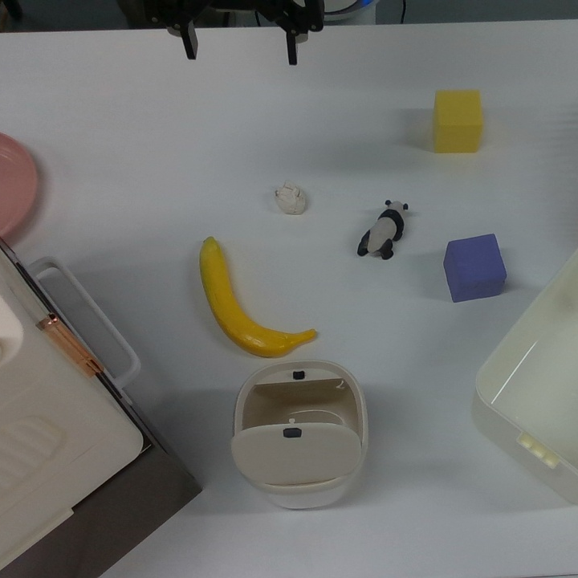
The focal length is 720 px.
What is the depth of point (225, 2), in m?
0.60
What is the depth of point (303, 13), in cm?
62.0
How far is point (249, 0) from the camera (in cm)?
58.4
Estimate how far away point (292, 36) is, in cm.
63.0
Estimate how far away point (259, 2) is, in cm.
58.8
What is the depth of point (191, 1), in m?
0.59
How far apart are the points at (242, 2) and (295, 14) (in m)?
0.05
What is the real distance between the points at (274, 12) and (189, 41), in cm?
9.4
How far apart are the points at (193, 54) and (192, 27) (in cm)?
2.4
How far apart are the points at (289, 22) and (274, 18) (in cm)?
1.4
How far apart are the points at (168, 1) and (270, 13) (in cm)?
9.4
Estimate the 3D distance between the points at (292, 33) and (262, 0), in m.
0.04
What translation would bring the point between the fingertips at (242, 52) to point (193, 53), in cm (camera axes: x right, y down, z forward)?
-4.4, 0.4, -1.0
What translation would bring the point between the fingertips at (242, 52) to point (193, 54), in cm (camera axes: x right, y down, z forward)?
-4.4, 0.5, -0.9
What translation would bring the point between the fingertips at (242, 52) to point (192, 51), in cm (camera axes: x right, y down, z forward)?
-4.3, 0.4, -1.3
